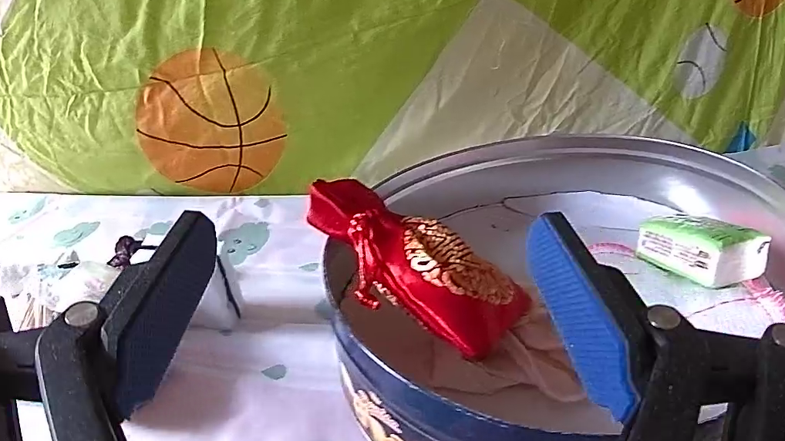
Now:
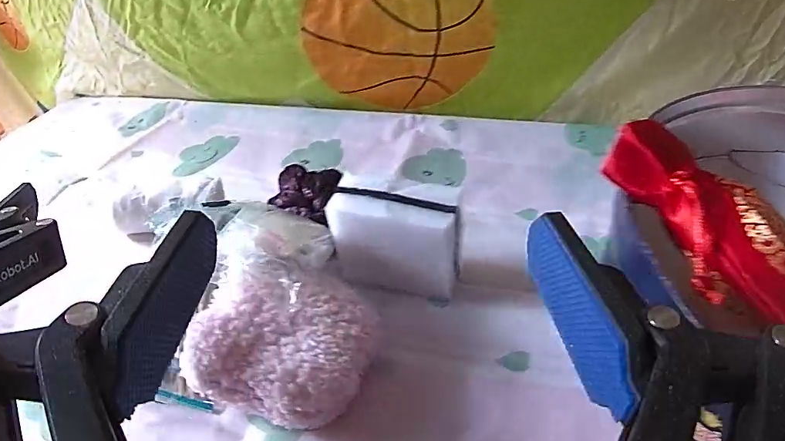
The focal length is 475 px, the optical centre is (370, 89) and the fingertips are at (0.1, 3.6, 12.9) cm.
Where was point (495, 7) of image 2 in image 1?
[280, 102]
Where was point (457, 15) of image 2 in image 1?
[251, 111]
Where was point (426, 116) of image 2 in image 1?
[244, 197]
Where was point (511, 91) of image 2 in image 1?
[312, 170]
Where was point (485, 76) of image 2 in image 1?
[286, 160]
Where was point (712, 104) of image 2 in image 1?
[471, 161]
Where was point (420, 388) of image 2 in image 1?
[200, 390]
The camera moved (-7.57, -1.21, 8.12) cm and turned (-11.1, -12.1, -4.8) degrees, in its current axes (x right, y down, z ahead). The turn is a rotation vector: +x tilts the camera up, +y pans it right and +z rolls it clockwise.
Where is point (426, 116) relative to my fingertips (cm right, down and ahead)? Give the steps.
Same point in image 1: (244, 197)
Lens distortion: too large to triangulate
Depth ≈ 38.3 cm
Right of the camera = (x - centre x) · depth / focal length = (426 - 370) · 38.3 / 475 = 4.5 cm
Down from the camera = (y - centre y) · depth / focal length = (116 - 89) · 38.3 / 475 = 2.2 cm
From the fingertips = (right, down, depth) - fingertips = (4.5, 2.2, 38.3) - (0.1, 3.6, 12.9) = (4.4, -1.4, 25.4) cm
Between the fingers? no
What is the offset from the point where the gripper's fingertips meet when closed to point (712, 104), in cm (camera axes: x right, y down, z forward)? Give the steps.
Same point in image 1: (471, 161)
Lens distortion: too large to triangulate
Depth ≈ 24.5 cm
Right of the camera ≈ 21.8 cm
Down from the camera ≈ 0.9 cm
From the fingertips = (right, down, depth) - fingertips = (21.8, 0.9, 24.5) - (0.1, 3.6, 12.9) = (21.7, -2.7, 11.6) cm
Between the fingers? no
